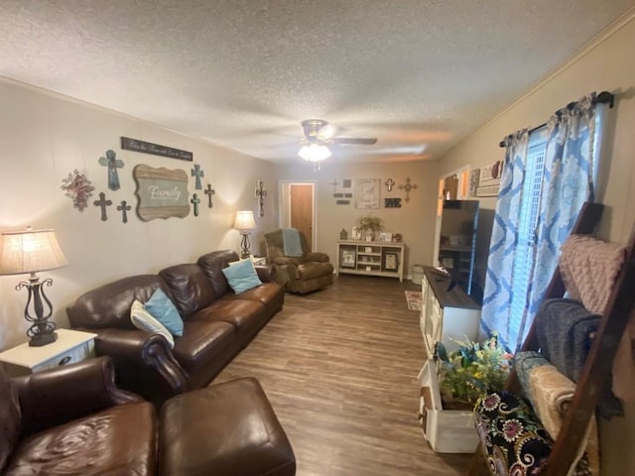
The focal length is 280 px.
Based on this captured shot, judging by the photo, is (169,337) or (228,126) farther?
(228,126)

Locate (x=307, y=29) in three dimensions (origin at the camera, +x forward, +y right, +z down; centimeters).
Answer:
(124, -5, -94)

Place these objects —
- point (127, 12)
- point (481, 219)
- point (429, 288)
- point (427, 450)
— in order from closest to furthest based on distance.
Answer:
point (127, 12)
point (427, 450)
point (481, 219)
point (429, 288)

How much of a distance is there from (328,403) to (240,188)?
3.61m

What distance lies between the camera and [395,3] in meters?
1.07

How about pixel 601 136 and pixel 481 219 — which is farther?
pixel 481 219

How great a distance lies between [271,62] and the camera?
61.4 inches

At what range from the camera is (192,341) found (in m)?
2.30

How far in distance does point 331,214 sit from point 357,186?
812mm

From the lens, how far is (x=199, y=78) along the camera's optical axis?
1782 millimetres

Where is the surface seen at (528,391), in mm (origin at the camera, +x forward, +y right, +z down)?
(1192, 909, 661)

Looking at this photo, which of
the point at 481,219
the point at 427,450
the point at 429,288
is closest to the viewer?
the point at 427,450

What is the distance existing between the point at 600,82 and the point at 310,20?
1372 mm

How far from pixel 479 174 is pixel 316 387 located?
2.64 meters

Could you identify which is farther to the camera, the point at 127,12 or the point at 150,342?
the point at 150,342

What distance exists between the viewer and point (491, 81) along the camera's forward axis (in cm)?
179

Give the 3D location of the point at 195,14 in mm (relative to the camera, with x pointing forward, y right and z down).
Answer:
(1142, -501, -923)

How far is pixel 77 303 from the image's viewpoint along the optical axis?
2.19 m

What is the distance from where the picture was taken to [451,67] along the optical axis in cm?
160

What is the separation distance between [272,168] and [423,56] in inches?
188

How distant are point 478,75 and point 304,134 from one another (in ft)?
6.13

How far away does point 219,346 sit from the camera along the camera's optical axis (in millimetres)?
2451

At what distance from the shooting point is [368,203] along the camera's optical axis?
5.86m
